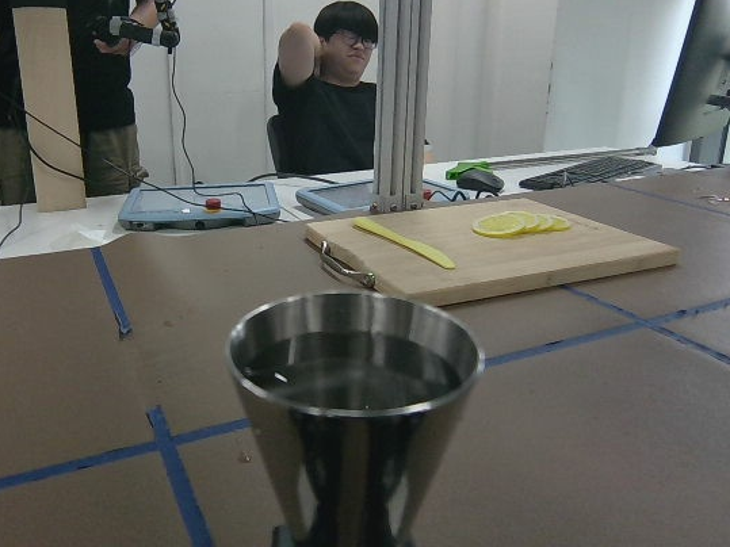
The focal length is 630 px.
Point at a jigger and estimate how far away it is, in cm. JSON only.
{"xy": [351, 419], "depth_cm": 15.4}
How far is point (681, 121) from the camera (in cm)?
117.9
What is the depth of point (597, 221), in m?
0.815
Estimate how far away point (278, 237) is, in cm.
76.0
